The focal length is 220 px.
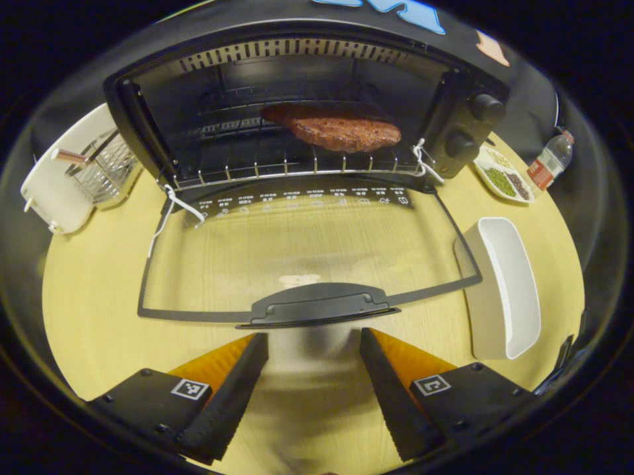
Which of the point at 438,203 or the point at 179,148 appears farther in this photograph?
the point at 438,203

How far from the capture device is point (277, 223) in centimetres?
19.4

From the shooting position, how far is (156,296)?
0.486 feet

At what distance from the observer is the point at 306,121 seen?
0.145 meters

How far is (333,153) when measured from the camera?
172mm

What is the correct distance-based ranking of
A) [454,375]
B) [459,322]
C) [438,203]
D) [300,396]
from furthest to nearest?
[438,203]
[459,322]
[300,396]
[454,375]

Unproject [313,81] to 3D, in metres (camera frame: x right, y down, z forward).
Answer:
(-0.002, -0.228, 0.200)

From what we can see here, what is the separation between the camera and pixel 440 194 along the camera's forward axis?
228mm

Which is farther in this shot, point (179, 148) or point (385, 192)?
point (385, 192)

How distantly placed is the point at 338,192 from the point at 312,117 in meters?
0.092

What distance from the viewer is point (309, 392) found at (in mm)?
120

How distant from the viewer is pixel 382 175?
7.84 inches

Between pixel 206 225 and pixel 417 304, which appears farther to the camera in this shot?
pixel 206 225

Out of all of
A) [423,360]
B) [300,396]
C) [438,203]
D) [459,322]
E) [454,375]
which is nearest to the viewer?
[454,375]

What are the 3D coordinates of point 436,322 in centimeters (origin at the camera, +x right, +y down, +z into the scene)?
(10.6, 8.4, 15.0)

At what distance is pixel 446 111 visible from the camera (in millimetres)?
127

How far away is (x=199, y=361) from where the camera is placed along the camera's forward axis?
0.085 m

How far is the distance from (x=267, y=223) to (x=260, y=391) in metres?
0.168

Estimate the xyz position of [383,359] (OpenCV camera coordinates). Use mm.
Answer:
(37, 76, 94)

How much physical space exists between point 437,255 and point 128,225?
369 millimetres

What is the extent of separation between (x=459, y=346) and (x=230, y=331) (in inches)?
8.04

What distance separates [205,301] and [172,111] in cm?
20.2

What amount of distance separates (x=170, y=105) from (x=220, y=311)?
0.707ft
